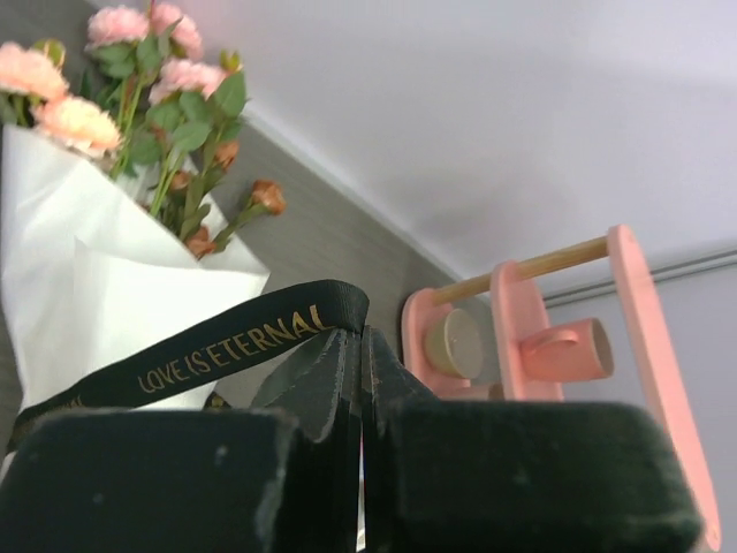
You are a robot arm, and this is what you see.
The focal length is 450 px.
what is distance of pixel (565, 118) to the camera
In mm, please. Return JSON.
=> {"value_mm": 633}
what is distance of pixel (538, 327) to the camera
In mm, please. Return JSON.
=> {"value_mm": 714}
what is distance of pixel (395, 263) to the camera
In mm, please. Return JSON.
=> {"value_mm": 813}
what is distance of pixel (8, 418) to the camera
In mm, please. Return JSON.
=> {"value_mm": 349}
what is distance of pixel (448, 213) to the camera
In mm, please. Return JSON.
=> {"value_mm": 830}
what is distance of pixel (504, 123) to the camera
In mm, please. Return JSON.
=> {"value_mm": 649}
